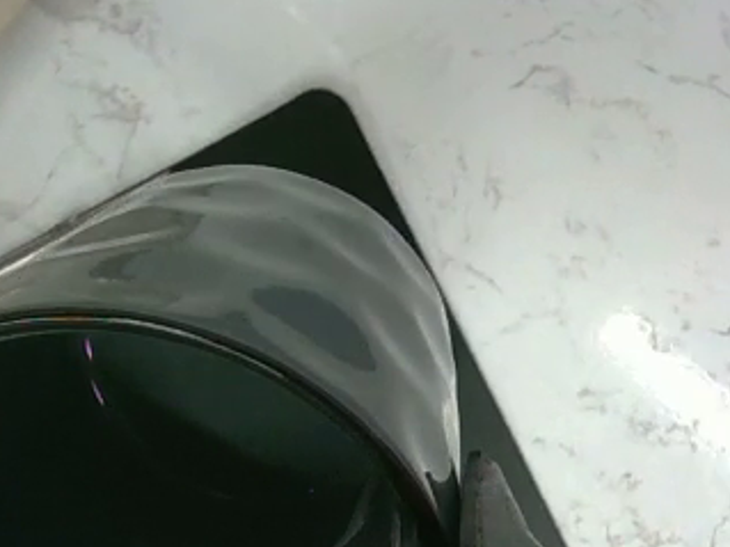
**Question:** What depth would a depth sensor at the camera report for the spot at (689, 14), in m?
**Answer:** That's 0.29 metres.

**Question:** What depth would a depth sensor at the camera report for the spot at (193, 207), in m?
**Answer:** That's 0.16 metres.

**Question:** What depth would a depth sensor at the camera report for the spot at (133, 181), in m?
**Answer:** That's 0.33 metres.

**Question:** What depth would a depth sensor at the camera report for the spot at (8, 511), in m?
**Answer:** That's 0.16 metres.

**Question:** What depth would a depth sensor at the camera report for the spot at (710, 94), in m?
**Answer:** That's 0.29 metres.

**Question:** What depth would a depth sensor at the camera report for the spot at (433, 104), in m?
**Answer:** That's 0.31 metres.

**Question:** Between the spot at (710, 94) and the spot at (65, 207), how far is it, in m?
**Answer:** Approximately 0.23 metres.

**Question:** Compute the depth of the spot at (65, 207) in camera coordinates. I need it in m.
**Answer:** 0.33 metres.

